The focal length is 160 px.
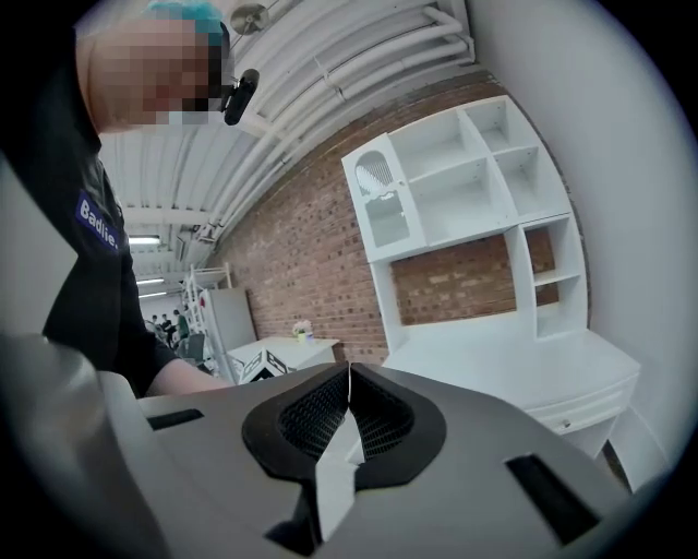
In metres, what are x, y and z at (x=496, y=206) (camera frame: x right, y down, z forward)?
(0.698, -0.351, 0.597)

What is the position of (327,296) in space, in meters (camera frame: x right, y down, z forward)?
(-0.201, 0.142, 1.429)

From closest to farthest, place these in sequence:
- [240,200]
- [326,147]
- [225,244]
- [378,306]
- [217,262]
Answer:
[378,306]
[326,147]
[240,200]
[225,244]
[217,262]

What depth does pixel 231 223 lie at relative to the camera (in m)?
2.308

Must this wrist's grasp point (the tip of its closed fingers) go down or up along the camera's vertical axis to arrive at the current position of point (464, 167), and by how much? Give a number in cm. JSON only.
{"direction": "up", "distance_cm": 57.2}

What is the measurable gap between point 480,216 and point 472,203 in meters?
0.083

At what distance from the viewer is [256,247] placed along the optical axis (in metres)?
2.014

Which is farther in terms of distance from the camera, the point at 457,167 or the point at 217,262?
the point at 217,262

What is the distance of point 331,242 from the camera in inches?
53.34

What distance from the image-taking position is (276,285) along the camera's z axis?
182.8cm

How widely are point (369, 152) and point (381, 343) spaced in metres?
1.251

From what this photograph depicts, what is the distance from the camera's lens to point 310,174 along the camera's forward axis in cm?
143.6

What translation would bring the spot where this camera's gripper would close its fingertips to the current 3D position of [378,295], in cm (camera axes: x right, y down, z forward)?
(15.1, 2.4, 72.6)

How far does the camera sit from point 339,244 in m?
1.307

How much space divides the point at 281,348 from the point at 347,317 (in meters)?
0.711

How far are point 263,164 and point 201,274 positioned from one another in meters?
2.287

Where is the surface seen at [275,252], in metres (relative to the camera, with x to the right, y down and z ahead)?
(-0.867, -0.316, 1.789)

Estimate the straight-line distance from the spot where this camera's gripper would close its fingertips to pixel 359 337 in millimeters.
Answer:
1257

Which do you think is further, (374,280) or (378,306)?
(378,306)

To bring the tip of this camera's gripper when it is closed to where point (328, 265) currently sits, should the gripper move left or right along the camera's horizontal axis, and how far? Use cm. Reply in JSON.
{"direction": "left", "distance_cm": 17.9}

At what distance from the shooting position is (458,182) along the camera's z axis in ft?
2.369

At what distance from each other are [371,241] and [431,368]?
64.5 centimetres

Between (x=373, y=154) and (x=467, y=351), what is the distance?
1089mm

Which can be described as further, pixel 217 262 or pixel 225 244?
pixel 217 262

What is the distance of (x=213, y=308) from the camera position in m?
1.719

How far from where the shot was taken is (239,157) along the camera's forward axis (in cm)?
151.2

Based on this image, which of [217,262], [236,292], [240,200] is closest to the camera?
[240,200]
